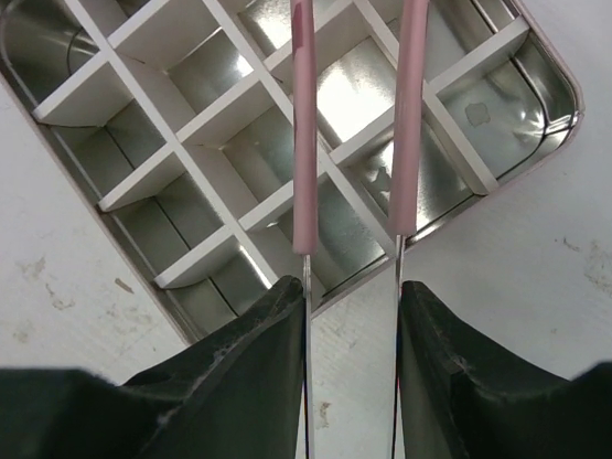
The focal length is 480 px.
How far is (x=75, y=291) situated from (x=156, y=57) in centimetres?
13.7

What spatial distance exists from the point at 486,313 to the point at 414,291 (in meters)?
0.124

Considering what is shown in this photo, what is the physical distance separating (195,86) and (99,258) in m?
0.107

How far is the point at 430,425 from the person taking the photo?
83mm

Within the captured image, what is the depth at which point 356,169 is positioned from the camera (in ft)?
0.690

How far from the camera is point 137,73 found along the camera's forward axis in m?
0.206

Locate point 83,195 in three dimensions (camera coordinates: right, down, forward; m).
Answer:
(-0.090, -0.014, 0.205)

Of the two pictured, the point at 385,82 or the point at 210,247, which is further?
the point at 385,82

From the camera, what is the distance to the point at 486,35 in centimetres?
21.2

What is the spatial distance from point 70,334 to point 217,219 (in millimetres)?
112

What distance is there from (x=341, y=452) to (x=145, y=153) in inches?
7.32

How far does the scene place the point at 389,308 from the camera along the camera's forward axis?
238 millimetres

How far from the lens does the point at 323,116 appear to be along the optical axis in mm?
235

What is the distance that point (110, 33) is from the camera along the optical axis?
211 millimetres

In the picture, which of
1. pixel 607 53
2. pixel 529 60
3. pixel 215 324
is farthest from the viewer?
pixel 215 324

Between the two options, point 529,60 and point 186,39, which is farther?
point 186,39

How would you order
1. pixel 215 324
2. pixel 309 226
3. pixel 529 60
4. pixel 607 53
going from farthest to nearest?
pixel 215 324 → pixel 607 53 → pixel 529 60 → pixel 309 226

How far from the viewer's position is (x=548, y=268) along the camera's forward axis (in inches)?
8.59

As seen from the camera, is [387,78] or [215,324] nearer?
[387,78]

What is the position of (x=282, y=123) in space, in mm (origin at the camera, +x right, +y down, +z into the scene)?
(-11, -52, 239)

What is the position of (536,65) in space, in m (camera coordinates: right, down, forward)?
(0.089, -0.063, 0.175)

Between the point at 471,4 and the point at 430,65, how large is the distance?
0.105ft

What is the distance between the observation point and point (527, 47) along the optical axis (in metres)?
0.175
